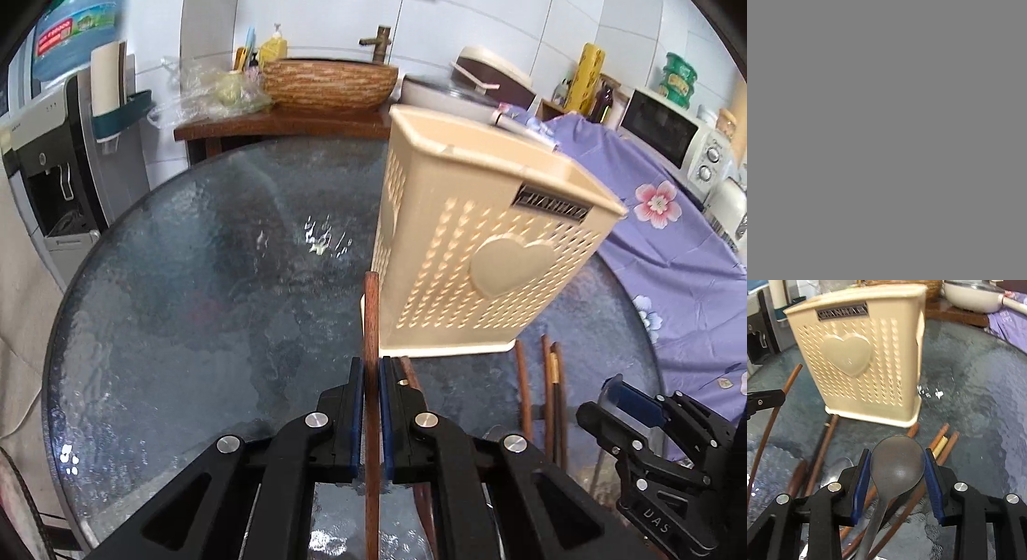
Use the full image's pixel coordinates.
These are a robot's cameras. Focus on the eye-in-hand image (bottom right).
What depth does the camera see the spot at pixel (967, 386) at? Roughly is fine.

0.27 m

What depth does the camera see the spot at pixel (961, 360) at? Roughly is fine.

0.32 m

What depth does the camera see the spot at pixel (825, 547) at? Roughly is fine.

0.05 m

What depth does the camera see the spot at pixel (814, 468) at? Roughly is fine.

0.19 m

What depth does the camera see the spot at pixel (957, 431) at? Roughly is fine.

0.21 m

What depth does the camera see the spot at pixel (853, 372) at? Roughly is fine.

0.18 m

